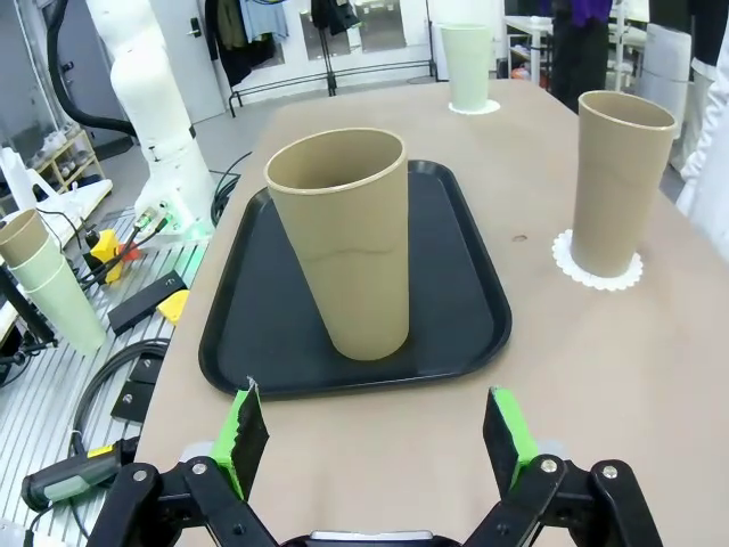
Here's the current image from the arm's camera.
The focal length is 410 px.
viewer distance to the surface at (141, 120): 24.2 in.
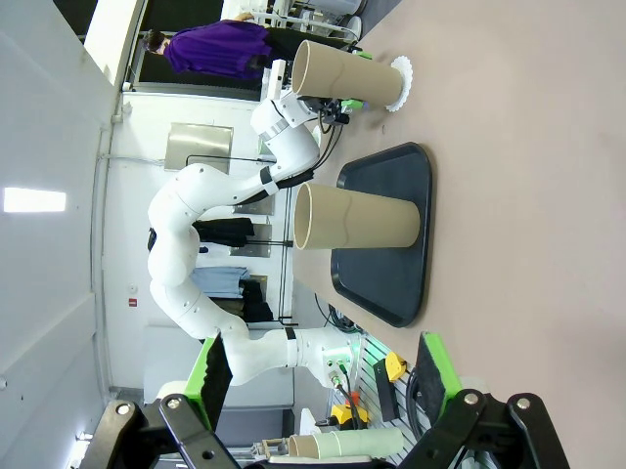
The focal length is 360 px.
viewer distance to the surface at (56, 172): 97.2 in.
